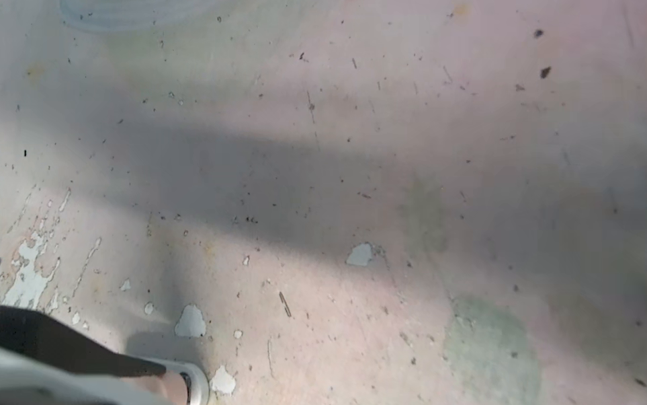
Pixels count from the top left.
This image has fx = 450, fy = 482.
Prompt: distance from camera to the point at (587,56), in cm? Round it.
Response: Approximately 20 cm

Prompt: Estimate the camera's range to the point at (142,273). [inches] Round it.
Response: Approximately 10 in

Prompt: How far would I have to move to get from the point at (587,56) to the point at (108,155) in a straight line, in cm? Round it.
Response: Approximately 25 cm

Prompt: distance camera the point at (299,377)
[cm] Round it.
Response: Approximately 21 cm

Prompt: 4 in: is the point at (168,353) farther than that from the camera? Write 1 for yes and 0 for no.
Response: 1

